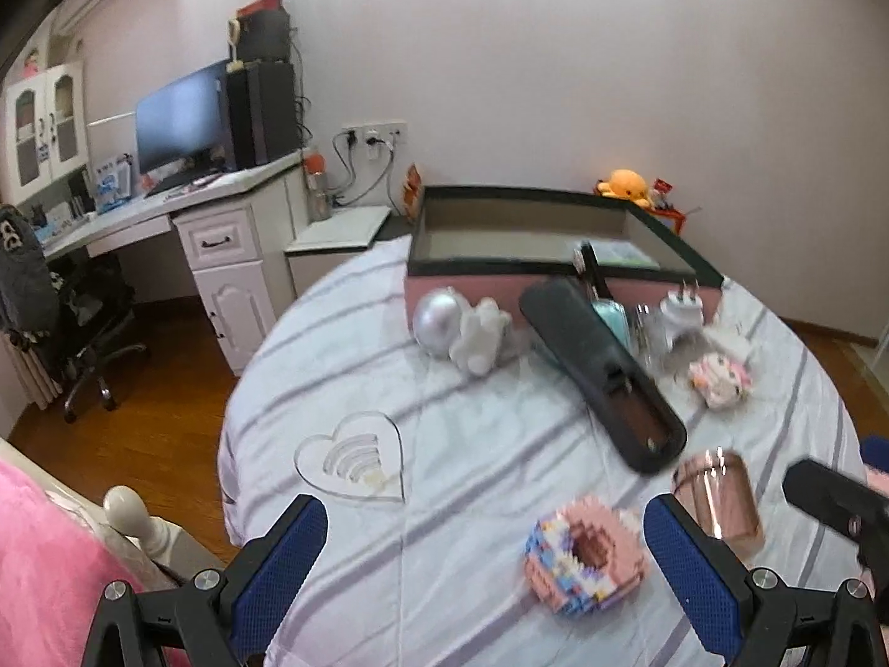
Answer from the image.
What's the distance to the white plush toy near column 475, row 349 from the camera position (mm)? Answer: 249 millimetres
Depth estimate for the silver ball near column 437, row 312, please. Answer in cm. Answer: 26.0 centimetres
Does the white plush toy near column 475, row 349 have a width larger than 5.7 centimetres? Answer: no
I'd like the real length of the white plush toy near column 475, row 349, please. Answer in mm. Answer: 52 millimetres
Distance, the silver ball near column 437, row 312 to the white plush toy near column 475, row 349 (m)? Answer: 0.039 metres
